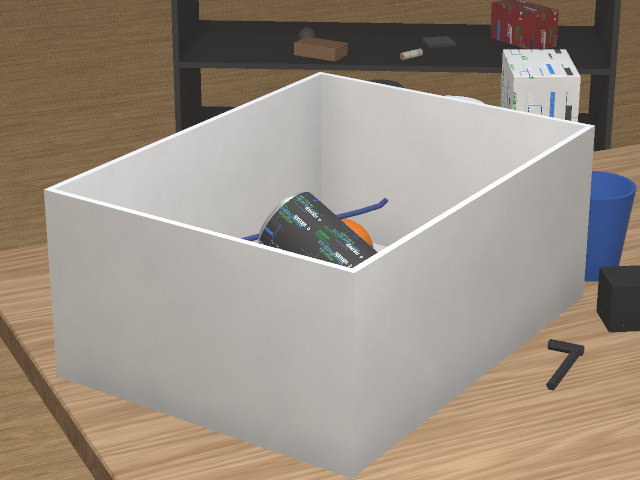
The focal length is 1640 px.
Straight-line distance, the point at (x=93, y=265) to the hex key at (x=568, y=361)? (Unit: m)

They're about 0.41 m apart.

Please tell me the depth of the hex key at (x=568, y=361) as seen from the camera. (Unit: m)

Roughly 1.40 m.

Please determine whether the point at (x=93, y=265) is closer to the camera than the point at (x=241, y=222). Yes or no?

Yes.

